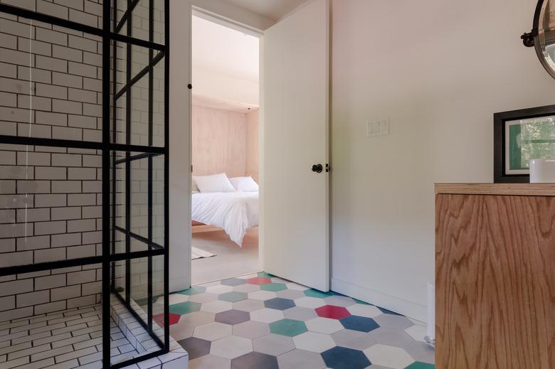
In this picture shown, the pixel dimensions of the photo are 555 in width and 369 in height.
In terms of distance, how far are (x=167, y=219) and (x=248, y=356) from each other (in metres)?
0.72

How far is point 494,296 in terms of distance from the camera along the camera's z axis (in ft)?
2.19

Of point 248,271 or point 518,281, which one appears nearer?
point 518,281

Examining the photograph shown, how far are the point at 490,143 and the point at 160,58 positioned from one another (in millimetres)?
1577

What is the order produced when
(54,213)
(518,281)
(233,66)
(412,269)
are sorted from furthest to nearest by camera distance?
(233,66) → (412,269) → (54,213) → (518,281)

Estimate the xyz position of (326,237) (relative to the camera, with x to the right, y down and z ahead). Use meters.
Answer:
(0.35, 0.38, 2.26)

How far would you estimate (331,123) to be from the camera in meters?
2.35

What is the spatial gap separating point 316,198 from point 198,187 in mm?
3250

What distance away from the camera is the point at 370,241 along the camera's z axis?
2086mm

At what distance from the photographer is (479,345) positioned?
0.69 metres

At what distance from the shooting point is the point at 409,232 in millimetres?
1870

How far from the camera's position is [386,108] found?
2002mm

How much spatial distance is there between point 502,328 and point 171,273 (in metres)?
2.10

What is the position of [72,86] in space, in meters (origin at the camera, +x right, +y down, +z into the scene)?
(-1.02, -0.49, 1.57)

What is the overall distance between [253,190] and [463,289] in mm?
5115

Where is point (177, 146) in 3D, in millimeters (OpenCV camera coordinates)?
(-747, -282, 2350)

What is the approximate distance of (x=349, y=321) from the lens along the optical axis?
1808 millimetres

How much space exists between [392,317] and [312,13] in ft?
7.10

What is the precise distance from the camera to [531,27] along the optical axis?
1.41 meters

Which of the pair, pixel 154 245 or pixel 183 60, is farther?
pixel 183 60

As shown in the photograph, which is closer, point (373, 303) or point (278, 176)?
point (373, 303)

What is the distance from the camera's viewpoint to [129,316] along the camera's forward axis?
1347mm

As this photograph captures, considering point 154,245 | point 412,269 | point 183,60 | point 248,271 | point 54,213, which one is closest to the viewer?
point 154,245
